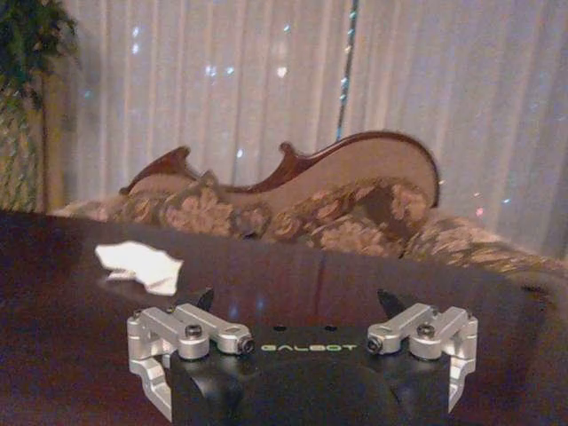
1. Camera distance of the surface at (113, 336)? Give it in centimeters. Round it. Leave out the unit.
31
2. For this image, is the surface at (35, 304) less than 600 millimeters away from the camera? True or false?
true
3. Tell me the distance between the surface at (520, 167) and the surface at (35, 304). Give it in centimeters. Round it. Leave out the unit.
276
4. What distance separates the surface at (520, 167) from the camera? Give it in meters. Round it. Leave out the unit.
2.33
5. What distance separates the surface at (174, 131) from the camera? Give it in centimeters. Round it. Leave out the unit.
249
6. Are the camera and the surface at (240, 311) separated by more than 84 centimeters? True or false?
false
